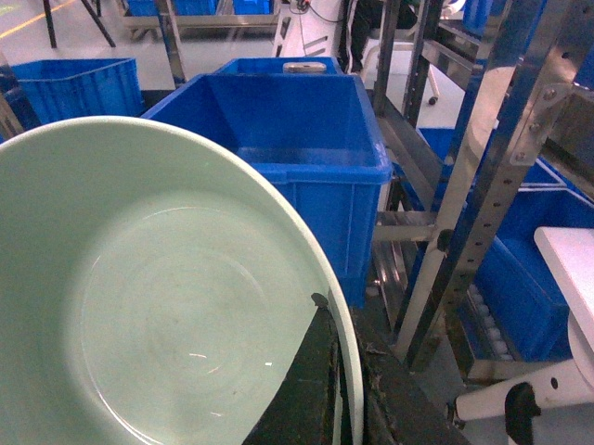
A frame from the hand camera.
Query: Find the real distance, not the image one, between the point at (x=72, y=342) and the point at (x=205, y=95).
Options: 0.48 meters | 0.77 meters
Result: 0.77 meters
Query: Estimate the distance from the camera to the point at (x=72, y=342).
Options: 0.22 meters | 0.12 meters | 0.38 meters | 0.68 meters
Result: 0.12 meters
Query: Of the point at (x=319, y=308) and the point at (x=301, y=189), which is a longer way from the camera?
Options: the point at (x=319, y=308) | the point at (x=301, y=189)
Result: the point at (x=301, y=189)
